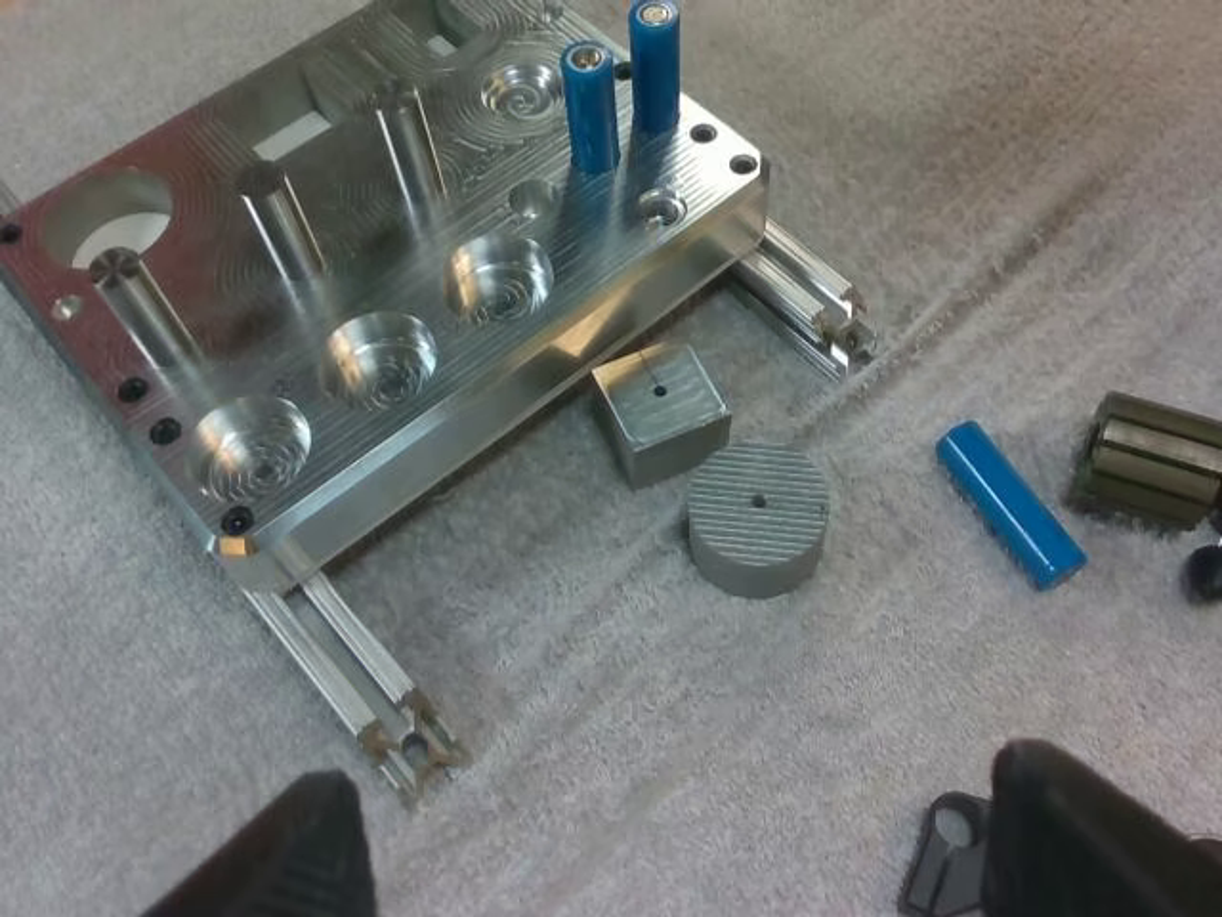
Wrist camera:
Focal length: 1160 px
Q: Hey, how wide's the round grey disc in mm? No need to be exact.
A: 47mm.
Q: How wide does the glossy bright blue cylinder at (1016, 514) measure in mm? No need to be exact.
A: 18mm.
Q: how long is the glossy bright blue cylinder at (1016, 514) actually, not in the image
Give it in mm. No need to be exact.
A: 66mm.
